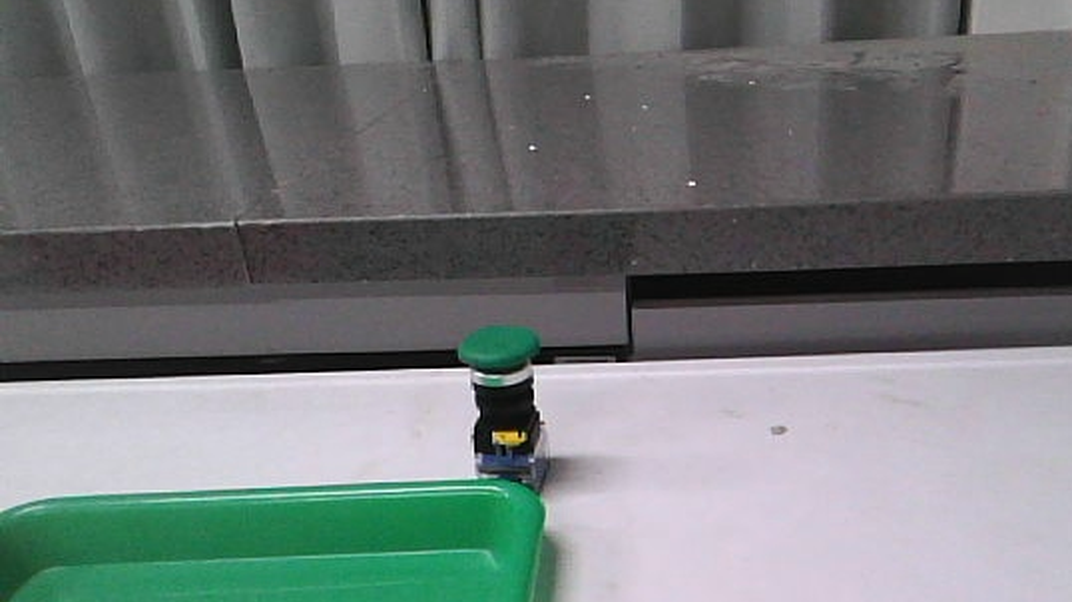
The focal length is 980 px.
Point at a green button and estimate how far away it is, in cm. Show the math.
Pixel: (499, 347)
Endpoints: (459, 347), (538, 347)
Size in the image = 538 - 459 = 79 px
Physical size ~ 3.6 cm
Distance = focal length * physical size / size in the image = 980 * 3.6 / 79 = 44.7 cm
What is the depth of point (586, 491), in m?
0.482
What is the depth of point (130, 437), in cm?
56.2
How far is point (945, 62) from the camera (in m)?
0.927
